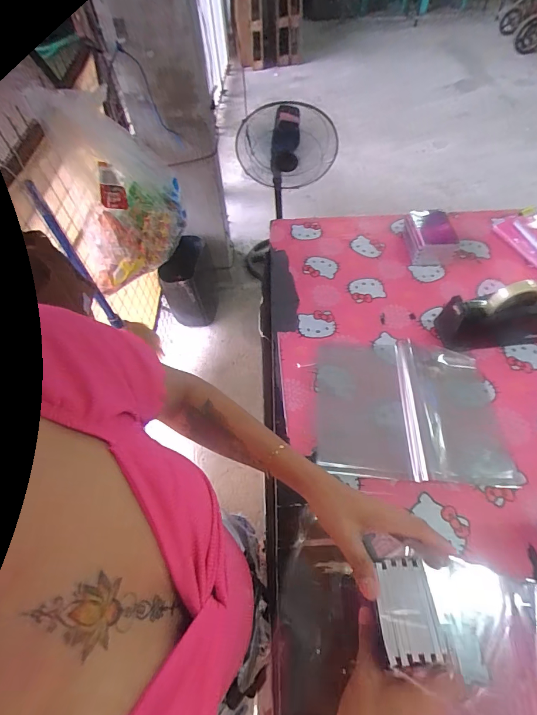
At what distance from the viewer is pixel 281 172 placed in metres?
1.794

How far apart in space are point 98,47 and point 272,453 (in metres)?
1.610

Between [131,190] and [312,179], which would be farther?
[312,179]

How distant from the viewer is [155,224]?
3.730 feet

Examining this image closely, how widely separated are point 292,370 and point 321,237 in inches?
17.05

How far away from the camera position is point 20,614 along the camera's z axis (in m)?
0.181

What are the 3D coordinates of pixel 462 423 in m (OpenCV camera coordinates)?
(0.346, 0.118, 0.655)

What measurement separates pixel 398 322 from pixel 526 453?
0.329 m

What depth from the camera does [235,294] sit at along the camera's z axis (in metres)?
2.251

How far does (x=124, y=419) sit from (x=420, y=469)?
497mm

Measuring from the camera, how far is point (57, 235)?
3.274 ft

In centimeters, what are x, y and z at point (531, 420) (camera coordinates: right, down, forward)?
(46.4, 11.1, 64.8)

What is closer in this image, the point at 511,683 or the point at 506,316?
the point at 511,683

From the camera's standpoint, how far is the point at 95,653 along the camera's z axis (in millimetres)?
205

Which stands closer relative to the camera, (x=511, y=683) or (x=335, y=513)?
(x=335, y=513)

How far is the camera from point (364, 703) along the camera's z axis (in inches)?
14.06

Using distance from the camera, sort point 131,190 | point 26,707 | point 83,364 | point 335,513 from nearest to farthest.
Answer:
point 26,707
point 83,364
point 335,513
point 131,190

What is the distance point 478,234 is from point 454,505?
71.7 cm

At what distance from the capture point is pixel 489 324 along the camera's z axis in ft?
2.327

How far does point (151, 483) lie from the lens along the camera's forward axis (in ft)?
0.886

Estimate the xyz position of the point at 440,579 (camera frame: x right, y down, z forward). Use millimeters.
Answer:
(235, 304, 503)

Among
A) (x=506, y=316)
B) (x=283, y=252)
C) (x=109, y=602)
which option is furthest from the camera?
(x=283, y=252)

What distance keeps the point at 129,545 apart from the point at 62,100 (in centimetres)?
110.2
